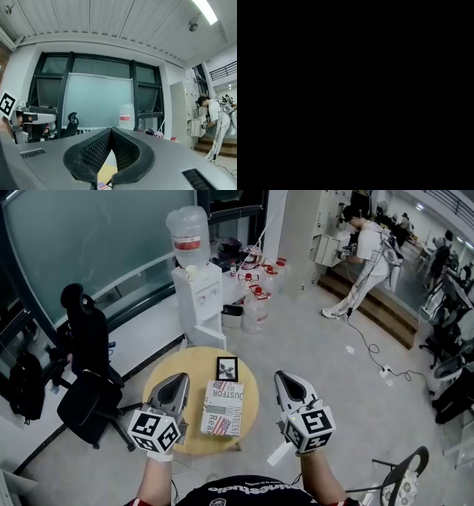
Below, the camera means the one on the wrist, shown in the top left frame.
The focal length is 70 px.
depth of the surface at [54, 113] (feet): 4
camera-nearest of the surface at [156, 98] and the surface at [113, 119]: surface at [113, 119]
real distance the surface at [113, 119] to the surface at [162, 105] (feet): 5
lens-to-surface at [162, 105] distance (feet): 7
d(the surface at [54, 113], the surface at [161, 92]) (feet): 9
